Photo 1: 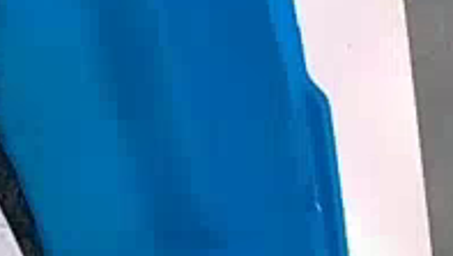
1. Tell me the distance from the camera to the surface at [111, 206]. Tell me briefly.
Roughly 25.0 centimeters.
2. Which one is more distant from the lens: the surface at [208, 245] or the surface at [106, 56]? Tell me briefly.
Looks like the surface at [208, 245].
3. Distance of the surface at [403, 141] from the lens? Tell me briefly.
About 41.0 centimeters.
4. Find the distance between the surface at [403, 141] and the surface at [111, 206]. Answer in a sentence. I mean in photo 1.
My estimate is 25.5 centimeters.
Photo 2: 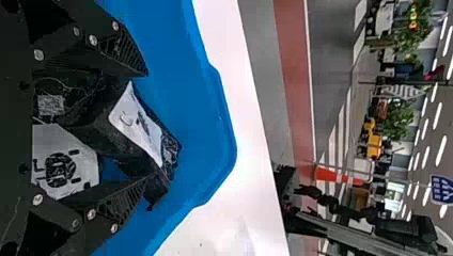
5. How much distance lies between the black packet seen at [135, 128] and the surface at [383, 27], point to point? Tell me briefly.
Best guess: 916.8 centimeters.
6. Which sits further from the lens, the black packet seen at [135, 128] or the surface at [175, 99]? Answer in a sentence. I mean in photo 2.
It would be the surface at [175, 99].
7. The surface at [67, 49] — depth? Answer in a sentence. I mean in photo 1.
It's 22.8 centimeters away.
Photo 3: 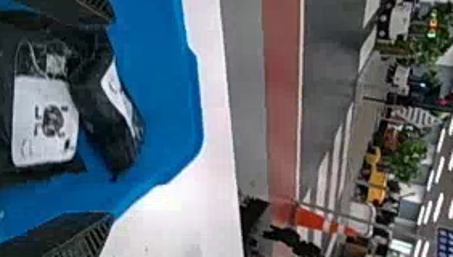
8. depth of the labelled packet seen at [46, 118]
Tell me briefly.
Approximately 27.3 centimeters.
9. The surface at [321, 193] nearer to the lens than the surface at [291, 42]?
No.
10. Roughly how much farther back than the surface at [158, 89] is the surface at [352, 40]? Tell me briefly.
531.0 centimeters, approximately.
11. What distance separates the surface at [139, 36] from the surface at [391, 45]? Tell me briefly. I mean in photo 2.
Roughly 910.2 centimeters in a straight line.
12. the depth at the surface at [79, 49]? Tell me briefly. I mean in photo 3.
About 29.2 centimeters.
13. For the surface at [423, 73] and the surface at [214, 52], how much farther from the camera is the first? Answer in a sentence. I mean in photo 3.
It's 934.9 centimeters deeper.
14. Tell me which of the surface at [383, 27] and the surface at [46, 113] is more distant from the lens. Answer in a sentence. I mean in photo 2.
I'd go with the surface at [383, 27].
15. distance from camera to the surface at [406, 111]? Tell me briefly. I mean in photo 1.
40.6 centimeters or so.
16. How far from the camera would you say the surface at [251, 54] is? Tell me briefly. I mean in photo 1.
Roughly 22.6 centimeters from the viewpoint.
